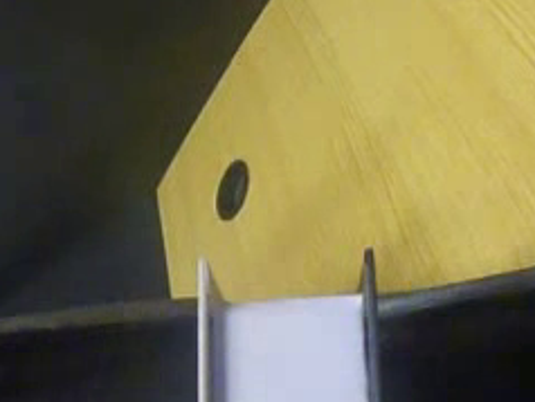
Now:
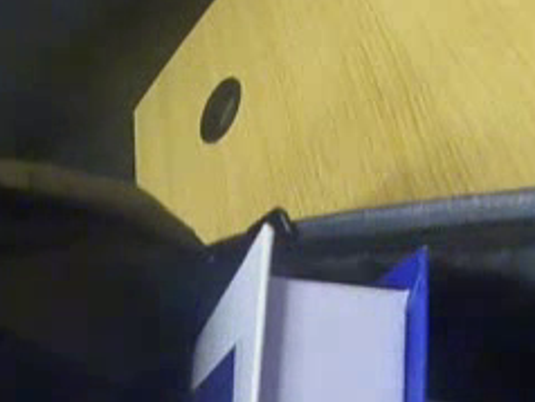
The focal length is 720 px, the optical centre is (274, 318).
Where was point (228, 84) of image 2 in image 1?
[237, 165]
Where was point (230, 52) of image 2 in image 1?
[236, 136]
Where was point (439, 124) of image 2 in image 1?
[411, 197]
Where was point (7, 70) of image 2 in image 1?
[39, 161]
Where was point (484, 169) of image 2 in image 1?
[448, 235]
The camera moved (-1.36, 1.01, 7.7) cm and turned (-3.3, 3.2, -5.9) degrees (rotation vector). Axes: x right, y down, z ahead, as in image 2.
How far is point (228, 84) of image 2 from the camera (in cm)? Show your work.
In image 1: (237, 165)
Lens distortion: too large to triangulate
Depth by eye ≈ 51.9 cm
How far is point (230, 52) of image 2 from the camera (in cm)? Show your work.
In image 1: (236, 136)
Lens distortion: too large to triangulate
Depth by eye ≈ 53.1 cm
